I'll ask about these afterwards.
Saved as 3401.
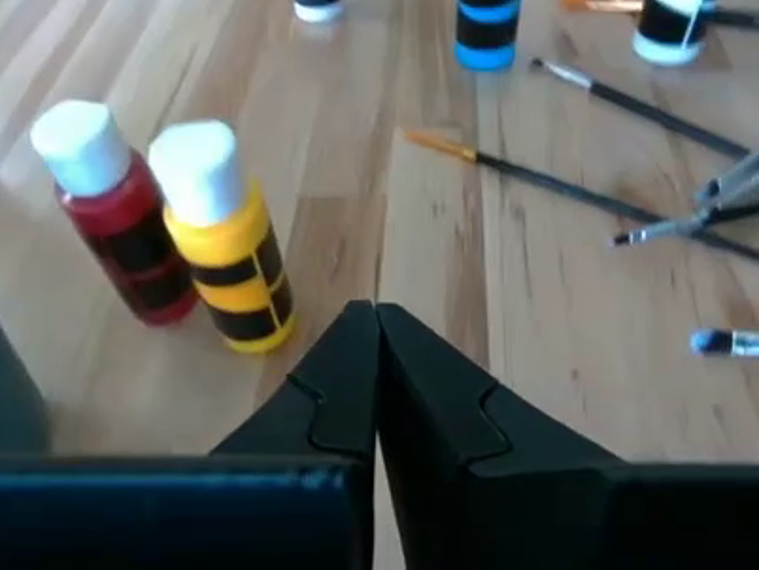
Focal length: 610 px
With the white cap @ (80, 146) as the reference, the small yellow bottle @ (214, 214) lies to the right in the picture.
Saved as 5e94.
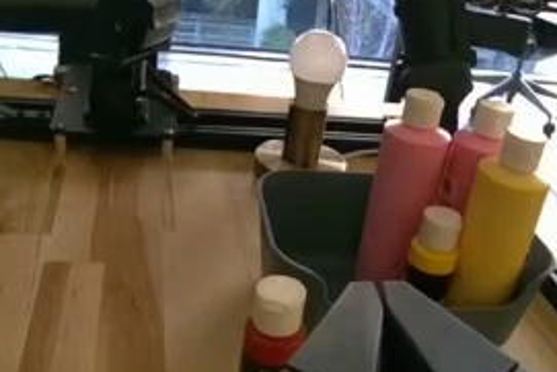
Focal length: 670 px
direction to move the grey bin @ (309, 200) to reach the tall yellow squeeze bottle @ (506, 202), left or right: right
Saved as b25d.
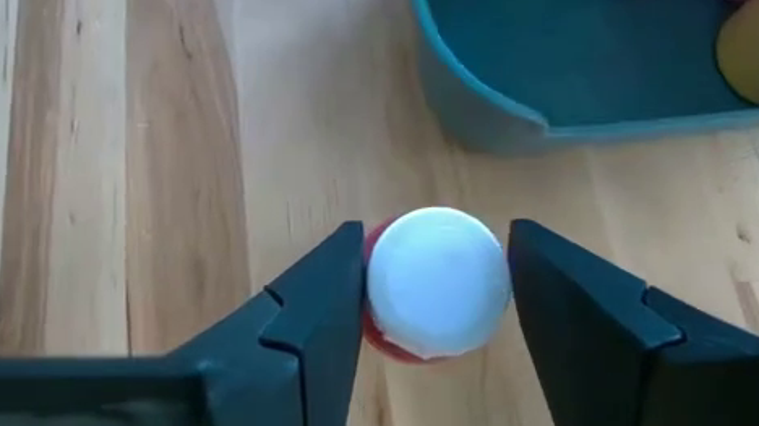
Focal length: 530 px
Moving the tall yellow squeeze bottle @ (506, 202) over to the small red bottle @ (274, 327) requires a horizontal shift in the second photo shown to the left.
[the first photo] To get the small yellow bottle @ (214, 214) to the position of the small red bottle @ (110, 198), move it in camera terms 3.9 cm to the left, 0.6 cm up and 2.1 cm forward.
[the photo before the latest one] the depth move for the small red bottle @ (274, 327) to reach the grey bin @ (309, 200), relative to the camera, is farther
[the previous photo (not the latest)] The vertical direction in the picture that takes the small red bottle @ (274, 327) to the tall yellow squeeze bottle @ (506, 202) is up.
